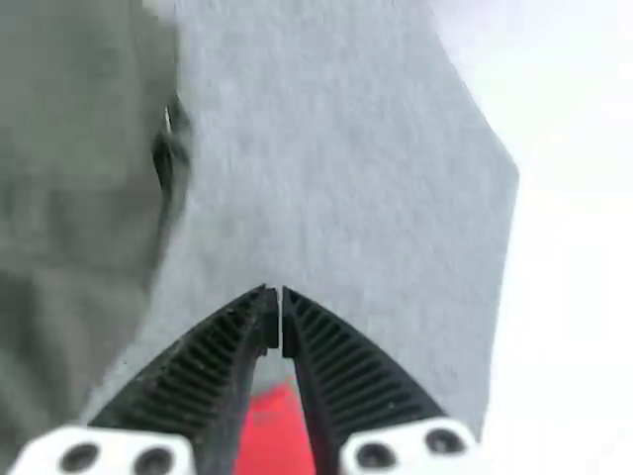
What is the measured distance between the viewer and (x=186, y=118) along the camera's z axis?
0.833ft

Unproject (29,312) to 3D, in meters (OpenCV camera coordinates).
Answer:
(-0.122, 0.035, 0.195)

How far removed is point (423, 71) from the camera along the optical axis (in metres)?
0.429

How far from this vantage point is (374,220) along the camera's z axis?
36.2 cm

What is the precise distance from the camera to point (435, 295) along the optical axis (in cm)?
41.4

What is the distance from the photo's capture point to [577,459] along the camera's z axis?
414 millimetres

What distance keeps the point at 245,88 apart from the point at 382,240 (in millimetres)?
163

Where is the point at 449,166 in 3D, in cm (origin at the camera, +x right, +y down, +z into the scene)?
(13.8, -6.5, 44.9)

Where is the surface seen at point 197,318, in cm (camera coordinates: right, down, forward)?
(-6.3, 4.8, 25.1)

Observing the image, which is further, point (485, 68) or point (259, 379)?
point (485, 68)

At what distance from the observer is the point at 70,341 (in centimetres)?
20.6

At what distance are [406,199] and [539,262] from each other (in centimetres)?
22.5

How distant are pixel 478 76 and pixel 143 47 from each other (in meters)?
0.569

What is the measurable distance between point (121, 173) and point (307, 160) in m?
0.130

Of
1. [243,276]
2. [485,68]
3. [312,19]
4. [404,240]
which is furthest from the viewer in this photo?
[485,68]

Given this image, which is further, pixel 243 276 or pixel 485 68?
pixel 485 68

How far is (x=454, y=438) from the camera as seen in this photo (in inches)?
3.04

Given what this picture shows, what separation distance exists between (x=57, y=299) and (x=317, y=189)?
17.8 cm

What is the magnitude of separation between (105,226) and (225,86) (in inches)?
4.37

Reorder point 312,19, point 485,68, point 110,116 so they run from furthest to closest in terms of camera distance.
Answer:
point 485,68 → point 312,19 → point 110,116

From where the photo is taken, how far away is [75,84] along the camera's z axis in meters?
0.215

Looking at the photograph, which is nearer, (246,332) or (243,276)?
(246,332)

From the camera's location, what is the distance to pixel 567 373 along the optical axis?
1.490 feet
